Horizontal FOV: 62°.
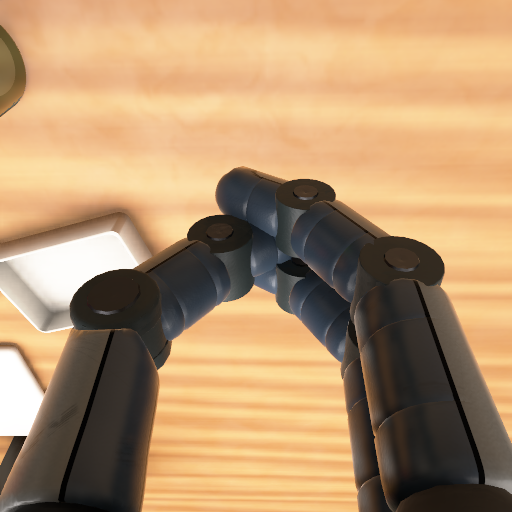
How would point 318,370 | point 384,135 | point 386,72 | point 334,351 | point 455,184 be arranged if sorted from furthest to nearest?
point 318,370, point 455,184, point 384,135, point 386,72, point 334,351

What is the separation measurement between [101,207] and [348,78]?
212mm

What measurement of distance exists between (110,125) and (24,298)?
0.191m

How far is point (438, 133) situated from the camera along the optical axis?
299 millimetres

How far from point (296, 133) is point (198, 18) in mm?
96

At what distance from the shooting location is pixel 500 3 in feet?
0.814

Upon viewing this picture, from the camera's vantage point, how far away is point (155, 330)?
0.083 metres

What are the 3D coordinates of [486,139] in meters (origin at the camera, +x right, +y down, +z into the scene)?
(0.164, -0.083, 0.301)

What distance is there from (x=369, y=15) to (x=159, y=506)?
2.598 feet

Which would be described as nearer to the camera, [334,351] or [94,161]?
[334,351]

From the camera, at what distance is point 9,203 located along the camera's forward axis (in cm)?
34.4

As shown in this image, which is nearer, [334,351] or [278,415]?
[334,351]

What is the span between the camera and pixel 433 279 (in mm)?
71

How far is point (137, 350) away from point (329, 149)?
26.3 centimetres

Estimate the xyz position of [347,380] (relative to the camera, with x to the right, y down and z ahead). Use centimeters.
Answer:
(1.8, 2.5, 8.5)

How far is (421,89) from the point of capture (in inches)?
11.03

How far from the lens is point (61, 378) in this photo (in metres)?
0.068

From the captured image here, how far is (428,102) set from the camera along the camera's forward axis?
28.6 cm

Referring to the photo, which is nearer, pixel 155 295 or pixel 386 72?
pixel 155 295

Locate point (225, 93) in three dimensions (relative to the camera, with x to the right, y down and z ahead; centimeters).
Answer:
(-2.0, -10.9, 28.4)

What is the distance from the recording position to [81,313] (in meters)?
0.079

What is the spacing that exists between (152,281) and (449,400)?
57 millimetres

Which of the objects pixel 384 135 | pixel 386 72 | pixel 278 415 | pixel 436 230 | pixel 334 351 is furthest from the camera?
pixel 278 415
